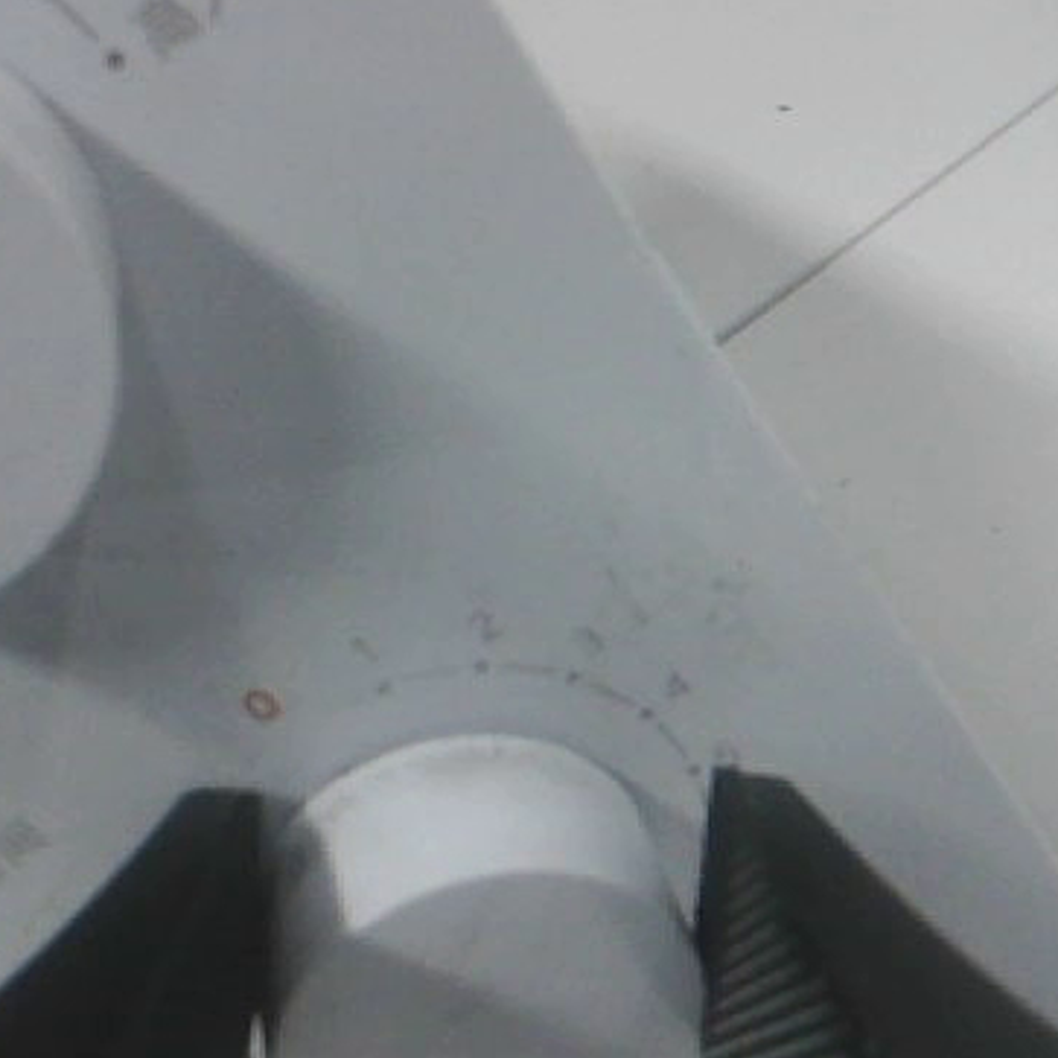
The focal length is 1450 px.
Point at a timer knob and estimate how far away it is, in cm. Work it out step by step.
Pixel: (467, 995)
Endpoints: (278, 970), (698, 970)
Span in pixels = 698 - 278 = 420 px
Real span ≈ 3.3 cm
Depth = focal length · real span / span in pixels = 1450 · 3.3 / 420 = 11.4 cm
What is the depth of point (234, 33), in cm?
10.3
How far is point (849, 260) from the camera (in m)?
0.416
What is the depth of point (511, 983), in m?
0.111
